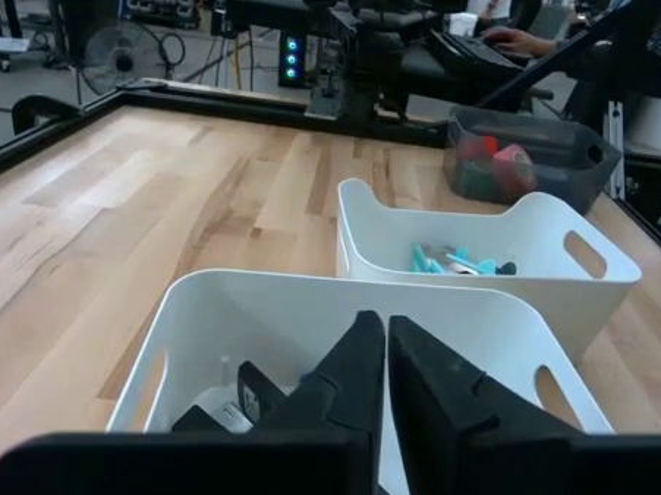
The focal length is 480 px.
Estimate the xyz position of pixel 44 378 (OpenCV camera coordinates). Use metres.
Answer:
(-0.165, 0.076, 0.275)

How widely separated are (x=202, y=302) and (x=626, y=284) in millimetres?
267

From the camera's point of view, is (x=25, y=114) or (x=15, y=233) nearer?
(x=15, y=233)

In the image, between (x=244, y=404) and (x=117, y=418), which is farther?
(x=244, y=404)

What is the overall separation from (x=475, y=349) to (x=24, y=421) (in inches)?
9.84

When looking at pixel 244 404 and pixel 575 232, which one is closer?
pixel 244 404

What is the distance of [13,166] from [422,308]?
1.510ft

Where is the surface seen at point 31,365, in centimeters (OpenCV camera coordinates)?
(-17.7, 7.0, 28.2)

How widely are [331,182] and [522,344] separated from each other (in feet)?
1.14

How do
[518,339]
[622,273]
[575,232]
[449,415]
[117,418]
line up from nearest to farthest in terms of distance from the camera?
[449,415], [117,418], [518,339], [622,273], [575,232]

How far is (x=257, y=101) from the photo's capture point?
0.76 metres

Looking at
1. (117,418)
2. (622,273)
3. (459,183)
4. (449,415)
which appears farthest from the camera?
(459,183)

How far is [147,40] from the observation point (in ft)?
10.21

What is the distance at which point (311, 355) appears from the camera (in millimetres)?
278

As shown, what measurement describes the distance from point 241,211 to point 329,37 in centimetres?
37.3

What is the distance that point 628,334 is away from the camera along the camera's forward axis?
1.184 feet

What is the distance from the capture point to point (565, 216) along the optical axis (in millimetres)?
390

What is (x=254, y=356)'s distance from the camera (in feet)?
0.91

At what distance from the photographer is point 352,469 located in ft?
0.12

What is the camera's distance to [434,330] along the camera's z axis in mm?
272

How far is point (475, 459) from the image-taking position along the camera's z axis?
54 mm

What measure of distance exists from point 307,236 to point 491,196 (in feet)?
0.88

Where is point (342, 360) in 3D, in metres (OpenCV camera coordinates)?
(0.002, 0.019, 0.080)
